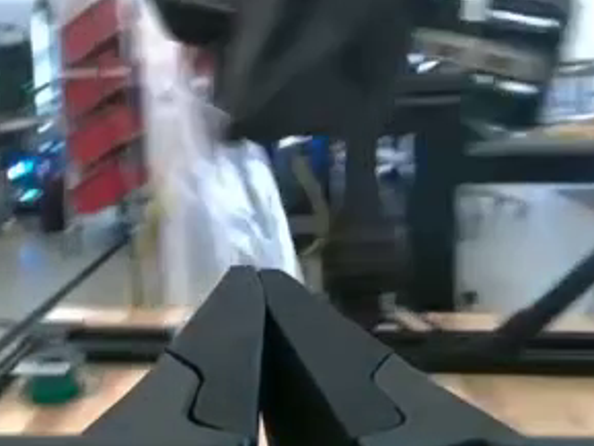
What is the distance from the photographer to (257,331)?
0.267 ft

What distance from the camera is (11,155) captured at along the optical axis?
4.042 meters

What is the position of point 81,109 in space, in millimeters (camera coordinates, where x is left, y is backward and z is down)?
(1233, -3647, -644)

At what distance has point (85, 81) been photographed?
141.52 inches

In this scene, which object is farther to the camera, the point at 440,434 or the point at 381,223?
the point at 381,223

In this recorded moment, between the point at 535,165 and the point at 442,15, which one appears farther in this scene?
the point at 535,165

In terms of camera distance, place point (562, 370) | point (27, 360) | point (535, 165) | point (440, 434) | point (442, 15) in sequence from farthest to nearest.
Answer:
point (535, 165) → point (562, 370) → point (27, 360) → point (442, 15) → point (440, 434)

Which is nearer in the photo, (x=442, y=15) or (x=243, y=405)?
(x=243, y=405)

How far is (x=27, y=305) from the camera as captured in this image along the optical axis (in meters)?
3.055

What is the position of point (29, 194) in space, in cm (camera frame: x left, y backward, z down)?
(170.0, -404.3, -18.0)

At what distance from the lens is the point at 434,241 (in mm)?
1074

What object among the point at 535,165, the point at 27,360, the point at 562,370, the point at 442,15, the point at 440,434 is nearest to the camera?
the point at 440,434

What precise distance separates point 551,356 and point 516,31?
0.534 meters

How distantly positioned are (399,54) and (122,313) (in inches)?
27.00

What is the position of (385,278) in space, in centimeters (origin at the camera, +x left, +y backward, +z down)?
(-8.7, -70.7, 5.6)

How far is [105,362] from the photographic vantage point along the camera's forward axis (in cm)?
72.4

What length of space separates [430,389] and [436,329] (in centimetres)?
71.8

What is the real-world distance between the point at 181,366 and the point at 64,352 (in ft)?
2.158

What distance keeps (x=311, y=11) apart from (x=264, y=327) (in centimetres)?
18.6

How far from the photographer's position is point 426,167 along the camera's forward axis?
1.059 m

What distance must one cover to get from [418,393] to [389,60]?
0.204m

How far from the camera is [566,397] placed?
671mm

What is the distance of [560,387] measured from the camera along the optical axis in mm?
689
